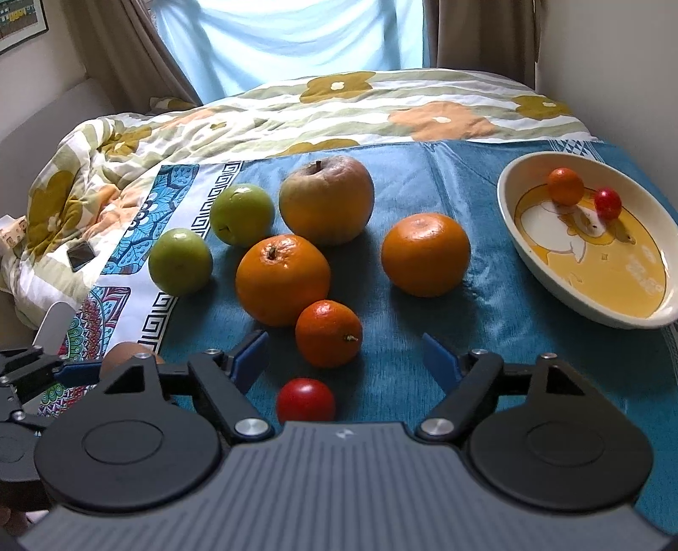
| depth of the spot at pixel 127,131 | 1.061 metres |
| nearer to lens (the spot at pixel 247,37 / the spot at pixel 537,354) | the spot at pixel 537,354 |
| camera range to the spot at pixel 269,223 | 0.256 metres |
